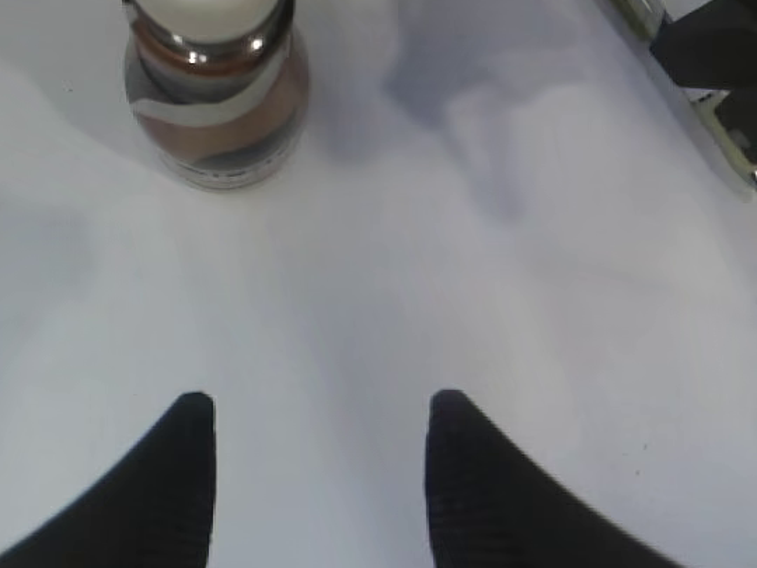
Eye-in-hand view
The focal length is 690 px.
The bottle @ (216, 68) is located 3 in from the end effector's fingertips.
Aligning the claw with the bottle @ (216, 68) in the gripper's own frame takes 1 in left and 2 in up.
